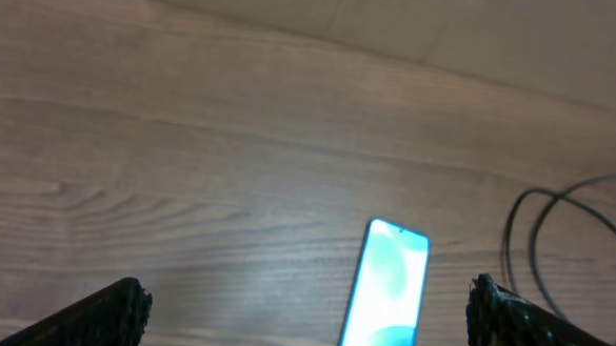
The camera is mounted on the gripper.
In this image, the depth of the surface at <225, 22> is roughly 18 inches.
In this image, the depth of the surface at <6, 138> is roughly 14 inches.
In this image, the depth of the surface at <359, 14> is roughly 17 inches.
In this image, the depth of the surface at <37, 9> is roughly 16 inches.
In this image, the depth of the surface at <301, 264> is roughly 14 inches.
